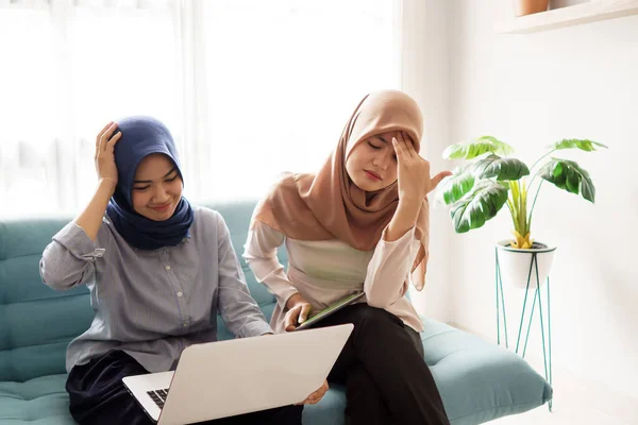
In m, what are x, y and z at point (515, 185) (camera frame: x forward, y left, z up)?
(2.69, -0.81, 0.11)

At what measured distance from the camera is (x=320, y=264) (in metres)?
1.92

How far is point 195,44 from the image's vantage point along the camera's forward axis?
8.90 ft

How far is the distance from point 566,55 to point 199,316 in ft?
6.28

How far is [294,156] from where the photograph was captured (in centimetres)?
309

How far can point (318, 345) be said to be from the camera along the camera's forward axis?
135cm

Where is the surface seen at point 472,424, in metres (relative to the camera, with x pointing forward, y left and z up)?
(1.87, -0.44, -0.61)

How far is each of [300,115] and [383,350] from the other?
5.48 feet

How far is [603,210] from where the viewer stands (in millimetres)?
2637

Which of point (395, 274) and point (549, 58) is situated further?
point (549, 58)

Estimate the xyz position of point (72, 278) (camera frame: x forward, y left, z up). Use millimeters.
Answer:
(1693, 641, -173)

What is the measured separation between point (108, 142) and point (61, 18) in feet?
3.07

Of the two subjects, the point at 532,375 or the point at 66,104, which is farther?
the point at 66,104

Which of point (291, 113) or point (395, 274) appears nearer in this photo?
point (395, 274)

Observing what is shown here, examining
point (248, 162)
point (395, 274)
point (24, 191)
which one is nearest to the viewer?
point (395, 274)

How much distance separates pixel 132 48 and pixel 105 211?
101cm

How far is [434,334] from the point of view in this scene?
2168mm

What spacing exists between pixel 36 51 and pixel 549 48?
2098 mm

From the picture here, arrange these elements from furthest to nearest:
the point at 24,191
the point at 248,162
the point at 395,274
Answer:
the point at 248,162 → the point at 24,191 → the point at 395,274

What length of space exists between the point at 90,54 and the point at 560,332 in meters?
2.29

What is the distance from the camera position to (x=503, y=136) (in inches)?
122

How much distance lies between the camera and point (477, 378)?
1.87 metres

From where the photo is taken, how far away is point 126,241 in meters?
1.81
